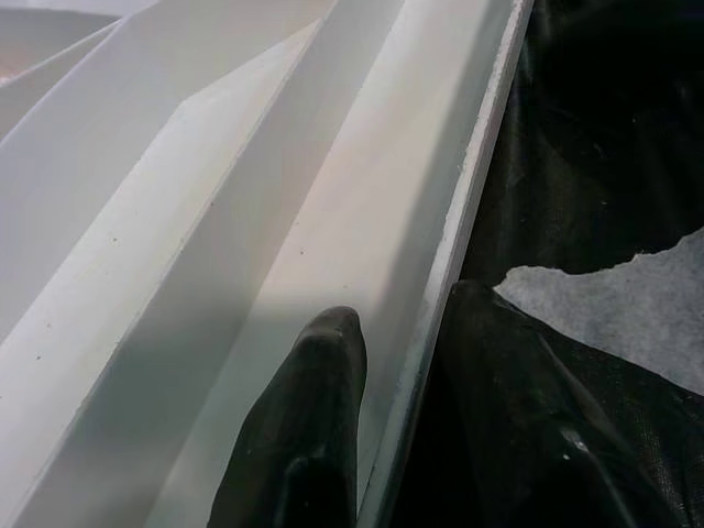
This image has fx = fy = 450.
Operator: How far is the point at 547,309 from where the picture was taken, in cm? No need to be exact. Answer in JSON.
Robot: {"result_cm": 11}
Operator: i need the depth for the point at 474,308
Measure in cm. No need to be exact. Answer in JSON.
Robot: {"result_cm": 8}
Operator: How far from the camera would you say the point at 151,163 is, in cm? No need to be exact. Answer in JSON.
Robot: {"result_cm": 22}
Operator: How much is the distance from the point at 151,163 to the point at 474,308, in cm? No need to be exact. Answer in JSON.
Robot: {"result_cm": 19}
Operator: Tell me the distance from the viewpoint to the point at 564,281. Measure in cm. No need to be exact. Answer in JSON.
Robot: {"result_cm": 11}
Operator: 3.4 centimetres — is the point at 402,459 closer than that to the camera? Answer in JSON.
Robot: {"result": false}
